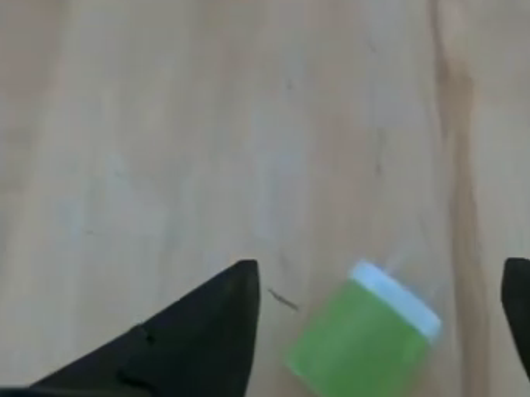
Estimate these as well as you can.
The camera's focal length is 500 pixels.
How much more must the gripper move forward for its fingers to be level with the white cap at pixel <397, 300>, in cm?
~1.6 centimeters.

